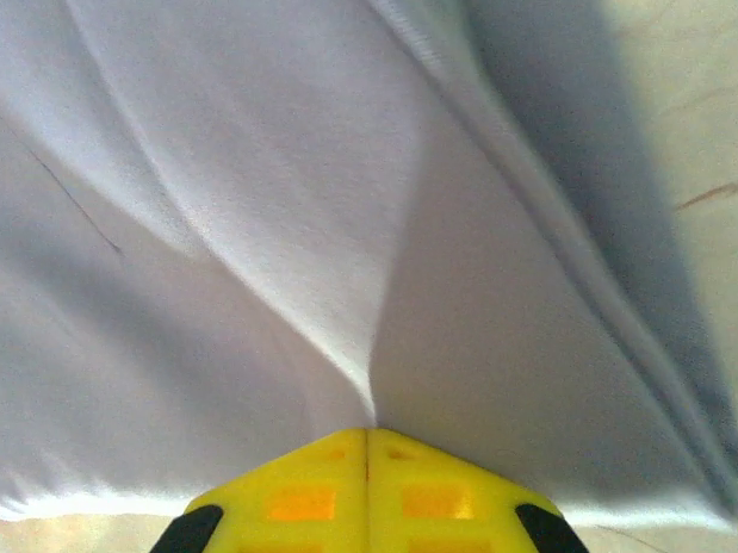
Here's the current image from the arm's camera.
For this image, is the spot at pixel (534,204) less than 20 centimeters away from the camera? yes
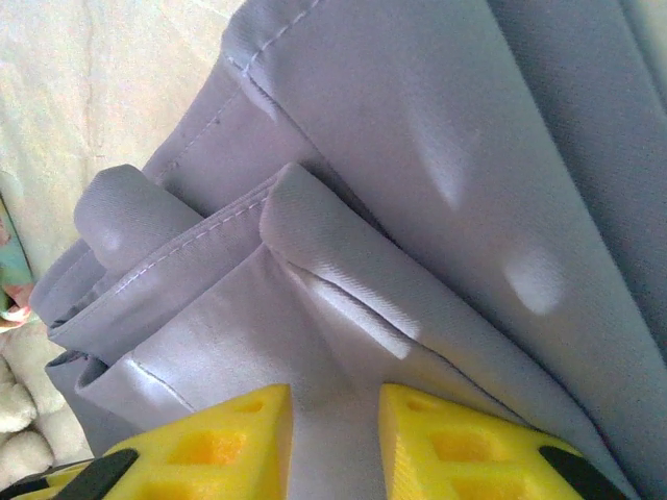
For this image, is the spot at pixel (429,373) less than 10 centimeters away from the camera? yes
